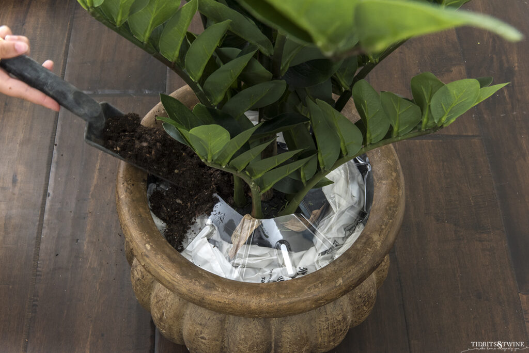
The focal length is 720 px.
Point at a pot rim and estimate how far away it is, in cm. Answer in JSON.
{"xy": [274, 291], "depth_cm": 90.9}
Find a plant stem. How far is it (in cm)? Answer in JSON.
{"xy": [344, 159], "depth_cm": 85.6}
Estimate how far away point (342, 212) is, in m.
1.05
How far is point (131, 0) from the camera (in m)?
0.71
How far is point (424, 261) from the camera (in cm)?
133.8
